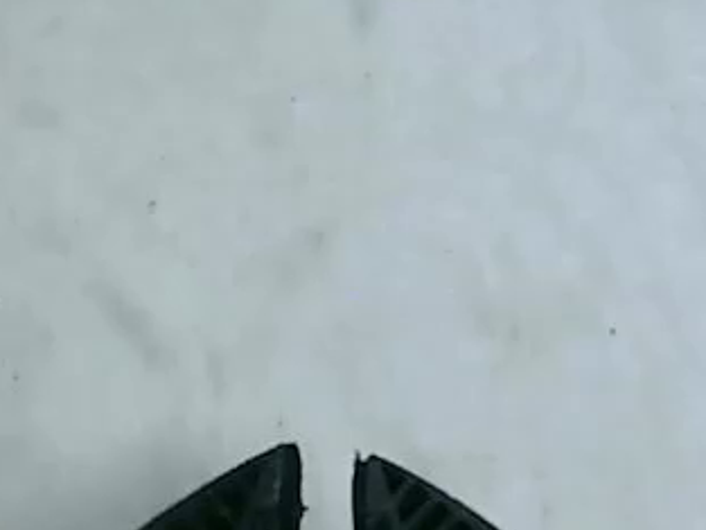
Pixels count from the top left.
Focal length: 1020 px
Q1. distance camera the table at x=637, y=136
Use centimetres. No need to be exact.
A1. 18 centimetres

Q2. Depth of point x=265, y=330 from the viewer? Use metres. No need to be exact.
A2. 0.17 metres

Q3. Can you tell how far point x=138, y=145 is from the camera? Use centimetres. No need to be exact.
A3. 18 centimetres

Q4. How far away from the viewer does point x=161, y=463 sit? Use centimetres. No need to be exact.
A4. 16 centimetres

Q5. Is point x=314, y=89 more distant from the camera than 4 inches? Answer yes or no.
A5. yes

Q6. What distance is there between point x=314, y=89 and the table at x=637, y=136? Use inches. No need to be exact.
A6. 2 inches

